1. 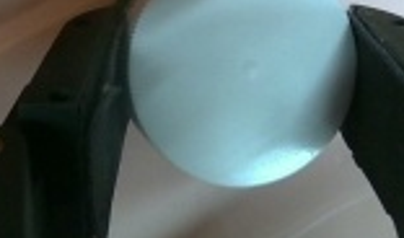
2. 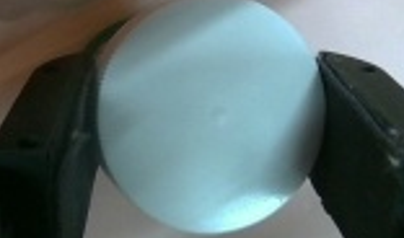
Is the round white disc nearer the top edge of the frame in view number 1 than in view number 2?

yes

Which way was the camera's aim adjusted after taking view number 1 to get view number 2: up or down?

up

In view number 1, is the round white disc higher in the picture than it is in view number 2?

yes

